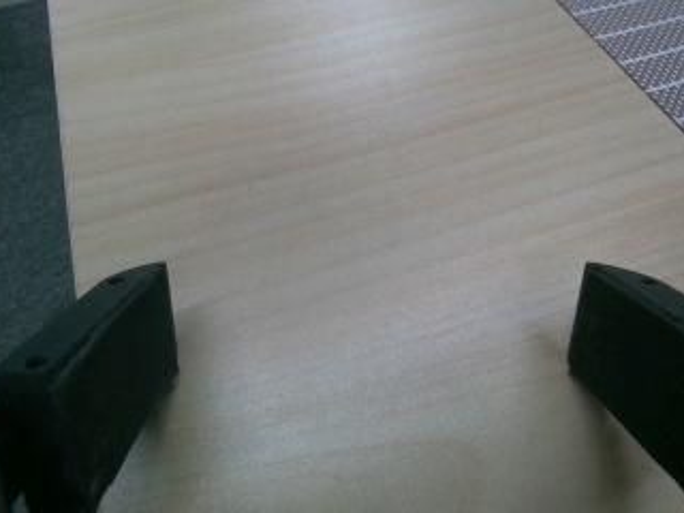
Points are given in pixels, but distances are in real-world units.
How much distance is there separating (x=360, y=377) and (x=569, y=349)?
45mm

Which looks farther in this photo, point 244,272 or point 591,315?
point 244,272

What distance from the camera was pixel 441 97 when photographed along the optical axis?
138 millimetres

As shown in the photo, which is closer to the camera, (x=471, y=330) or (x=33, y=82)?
(x=471, y=330)

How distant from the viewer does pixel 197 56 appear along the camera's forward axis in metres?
0.144

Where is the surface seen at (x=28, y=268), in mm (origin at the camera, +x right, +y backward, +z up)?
(-563, -809, -21)

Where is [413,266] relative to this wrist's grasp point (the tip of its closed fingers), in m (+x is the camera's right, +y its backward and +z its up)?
(0.011, 0.003, 0.005)

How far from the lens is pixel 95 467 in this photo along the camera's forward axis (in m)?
0.060

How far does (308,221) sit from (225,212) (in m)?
0.021

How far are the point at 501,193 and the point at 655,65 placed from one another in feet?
0.247

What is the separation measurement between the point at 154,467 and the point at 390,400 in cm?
4.8

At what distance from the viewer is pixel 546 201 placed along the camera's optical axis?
0.121m

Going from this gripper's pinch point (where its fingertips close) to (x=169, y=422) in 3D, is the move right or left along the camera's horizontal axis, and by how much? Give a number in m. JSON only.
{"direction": "left", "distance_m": 0.040}

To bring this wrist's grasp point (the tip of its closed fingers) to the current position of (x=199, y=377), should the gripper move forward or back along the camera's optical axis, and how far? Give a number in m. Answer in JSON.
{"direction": "back", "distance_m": 0.017}

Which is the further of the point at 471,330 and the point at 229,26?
the point at 229,26

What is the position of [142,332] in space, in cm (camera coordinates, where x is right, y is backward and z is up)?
(-3.2, -7.3, -1.2)

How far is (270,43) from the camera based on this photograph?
0.147m

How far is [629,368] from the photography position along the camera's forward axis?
0.074 m

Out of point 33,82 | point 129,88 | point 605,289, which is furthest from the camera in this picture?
point 33,82

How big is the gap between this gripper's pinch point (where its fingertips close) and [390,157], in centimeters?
3.7

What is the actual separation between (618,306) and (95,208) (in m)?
0.117

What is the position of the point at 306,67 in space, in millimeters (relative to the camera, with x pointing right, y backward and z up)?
(-11, -142, 58)

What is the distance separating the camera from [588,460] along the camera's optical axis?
91mm

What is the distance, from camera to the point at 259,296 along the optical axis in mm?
106

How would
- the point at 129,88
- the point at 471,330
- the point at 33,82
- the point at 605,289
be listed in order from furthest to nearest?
the point at 33,82 > the point at 129,88 > the point at 471,330 > the point at 605,289

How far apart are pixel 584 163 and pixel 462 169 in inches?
1.32

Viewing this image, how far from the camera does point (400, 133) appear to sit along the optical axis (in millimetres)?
130
